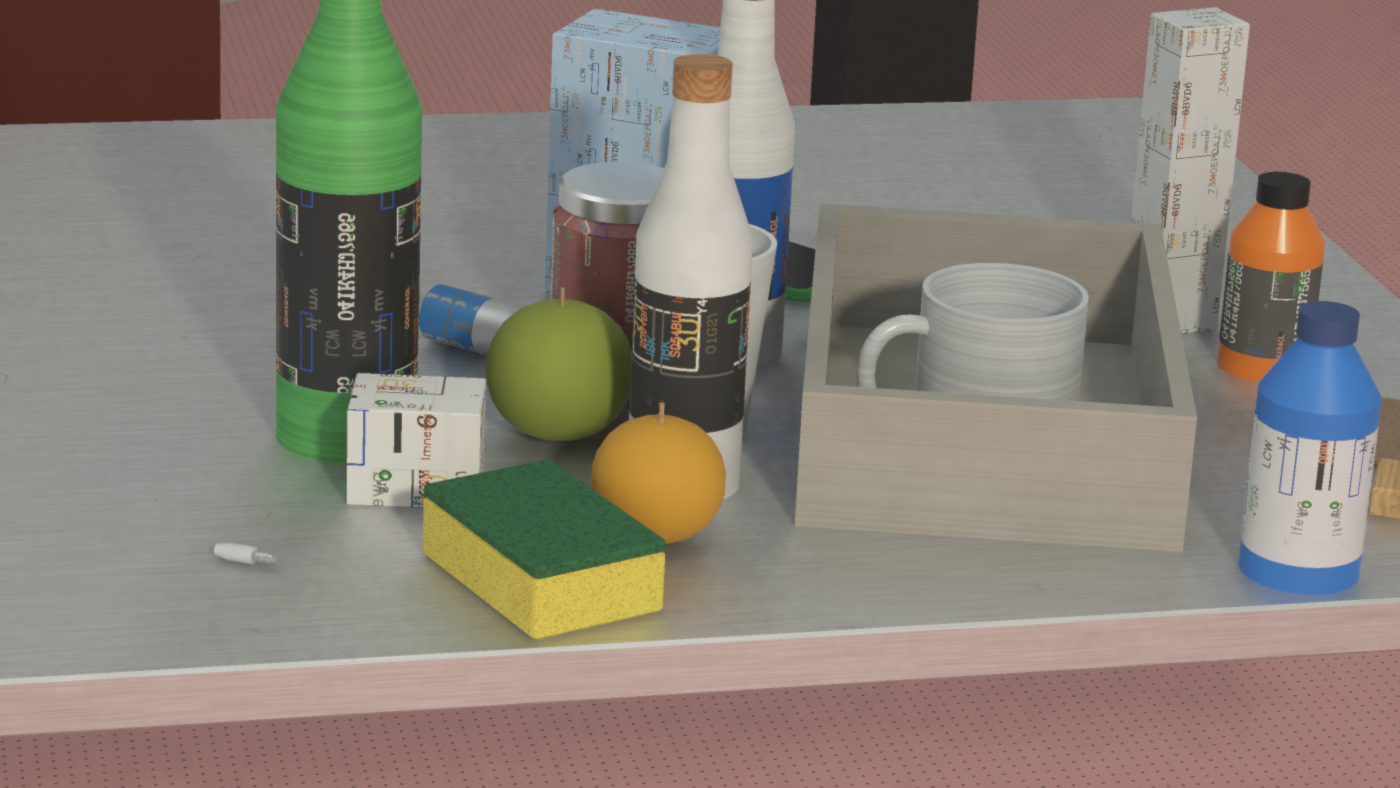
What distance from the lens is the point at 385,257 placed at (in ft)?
6.014

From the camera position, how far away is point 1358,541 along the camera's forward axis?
1.771 meters

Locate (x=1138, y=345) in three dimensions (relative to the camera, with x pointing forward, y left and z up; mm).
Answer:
(2028, -253, 28)

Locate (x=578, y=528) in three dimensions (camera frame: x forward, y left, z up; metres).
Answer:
(1.710, 0.059, -0.065)

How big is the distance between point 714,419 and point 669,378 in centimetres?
3.3

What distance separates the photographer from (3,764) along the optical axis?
2.810 metres

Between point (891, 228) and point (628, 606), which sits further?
point (891, 228)

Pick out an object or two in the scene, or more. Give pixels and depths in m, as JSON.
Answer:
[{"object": "plug", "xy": [243, 553], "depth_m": 1.741}]

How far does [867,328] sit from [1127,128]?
47.5 centimetres

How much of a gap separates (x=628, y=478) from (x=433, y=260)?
1.471 ft

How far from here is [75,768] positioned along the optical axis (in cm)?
281.0

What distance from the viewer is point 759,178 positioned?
6.495 feet

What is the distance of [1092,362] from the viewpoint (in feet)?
6.720

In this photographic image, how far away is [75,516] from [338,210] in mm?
206

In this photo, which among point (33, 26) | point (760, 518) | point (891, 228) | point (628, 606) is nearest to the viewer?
point (628, 606)

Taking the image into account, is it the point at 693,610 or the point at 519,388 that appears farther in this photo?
the point at 519,388

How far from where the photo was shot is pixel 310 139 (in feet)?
5.924

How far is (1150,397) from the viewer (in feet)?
6.327
